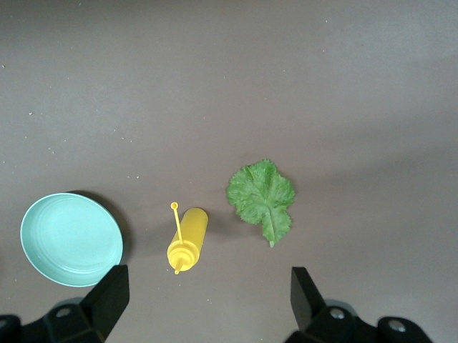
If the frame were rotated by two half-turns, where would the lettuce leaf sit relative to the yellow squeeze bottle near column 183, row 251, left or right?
right

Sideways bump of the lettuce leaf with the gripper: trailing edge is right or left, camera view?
left

